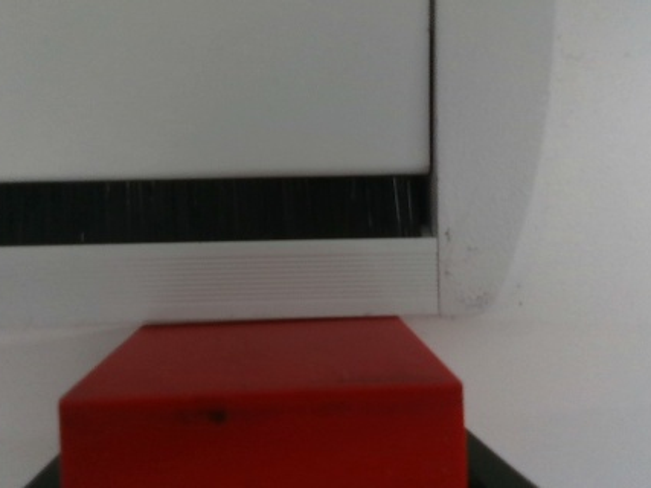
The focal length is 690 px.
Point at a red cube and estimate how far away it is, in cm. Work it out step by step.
Pixel: (266, 403)
Edge pixels: (60, 402), (462, 402)
Apparent size = 462 − 60 = 402 px
Physical size ≈ 5.9 cm
Depth = focal length × physical size / apparent size = 690 × 5.9 / 402 = 10.1 cm
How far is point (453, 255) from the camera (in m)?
0.154
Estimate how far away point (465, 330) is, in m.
0.154
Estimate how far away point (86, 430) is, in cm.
9.9
